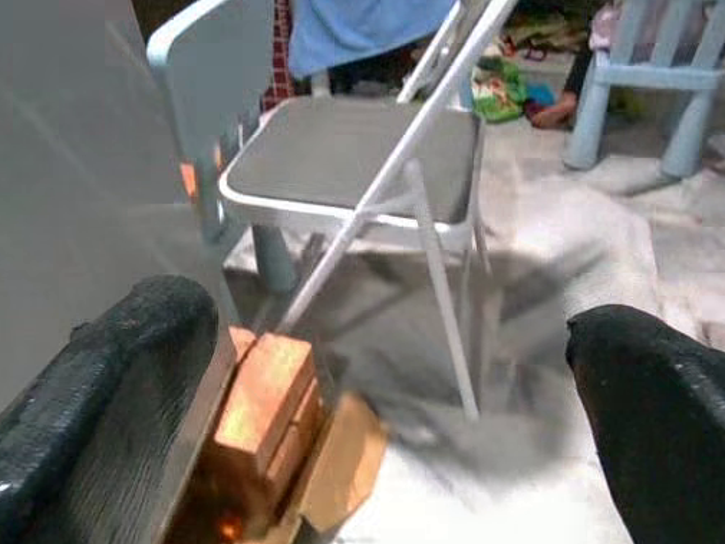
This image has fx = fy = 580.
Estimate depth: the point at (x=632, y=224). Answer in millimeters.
about 1356 millimeters
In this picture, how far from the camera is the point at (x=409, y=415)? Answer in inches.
about 37.9 inches
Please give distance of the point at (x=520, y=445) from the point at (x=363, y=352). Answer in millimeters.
about 316 millimeters
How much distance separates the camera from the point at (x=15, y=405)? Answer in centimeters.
about 6.0 centimeters
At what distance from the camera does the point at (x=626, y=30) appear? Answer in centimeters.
about 133.6 centimeters
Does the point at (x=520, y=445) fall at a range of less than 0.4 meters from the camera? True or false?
false
